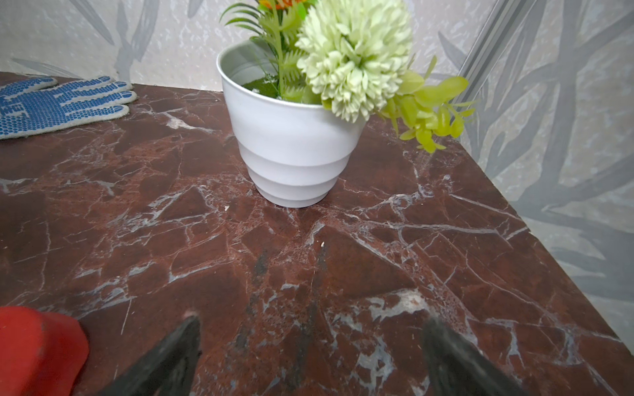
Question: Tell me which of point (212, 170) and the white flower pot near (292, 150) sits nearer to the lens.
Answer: the white flower pot near (292, 150)

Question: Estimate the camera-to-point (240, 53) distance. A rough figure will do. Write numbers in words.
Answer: twenty centimetres

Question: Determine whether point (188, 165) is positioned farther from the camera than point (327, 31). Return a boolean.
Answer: true

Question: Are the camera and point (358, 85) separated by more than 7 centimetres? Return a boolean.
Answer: true

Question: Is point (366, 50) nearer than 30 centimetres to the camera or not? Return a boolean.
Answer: true

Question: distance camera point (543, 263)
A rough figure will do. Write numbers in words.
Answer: twenty-three centimetres

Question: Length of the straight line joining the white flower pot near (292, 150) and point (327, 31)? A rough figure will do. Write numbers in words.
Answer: seven centimetres

